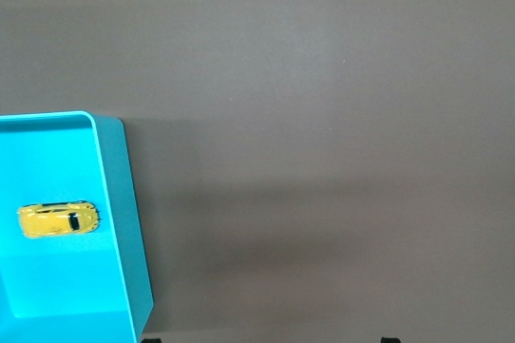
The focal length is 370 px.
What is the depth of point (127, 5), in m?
0.469
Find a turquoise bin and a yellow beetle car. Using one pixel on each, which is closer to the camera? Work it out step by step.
Turquoise bin: pixel (69, 296), depth ≈ 57.7 cm
Yellow beetle car: pixel (44, 219), depth ≈ 49.6 cm
Compare the depths: 49.6 < 57.7
Closer: yellow beetle car
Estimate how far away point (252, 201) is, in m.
0.548
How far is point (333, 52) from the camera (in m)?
0.496
